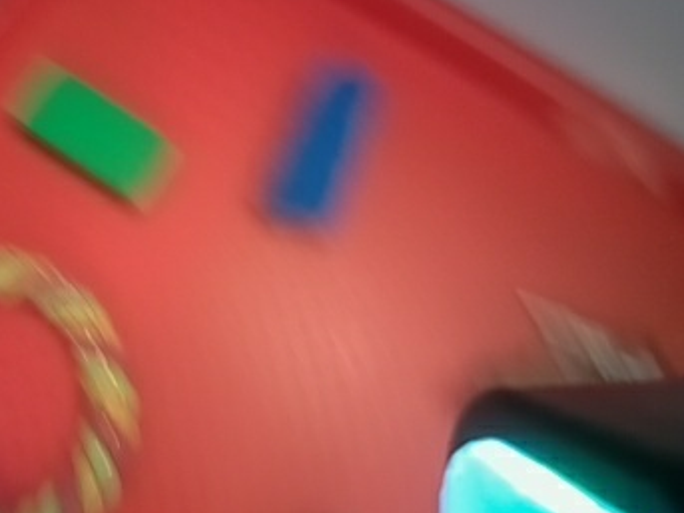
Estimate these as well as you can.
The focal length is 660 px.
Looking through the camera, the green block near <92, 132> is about 24.8 cm away.
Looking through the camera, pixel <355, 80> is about 28.5 cm away.
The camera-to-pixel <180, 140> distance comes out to 26.6 cm.
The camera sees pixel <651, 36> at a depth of 28.7 cm.
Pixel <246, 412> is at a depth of 25.4 cm.
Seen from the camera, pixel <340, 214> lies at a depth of 27.7 cm.
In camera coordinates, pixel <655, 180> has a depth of 31.1 cm.
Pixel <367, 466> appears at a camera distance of 26.2 cm.
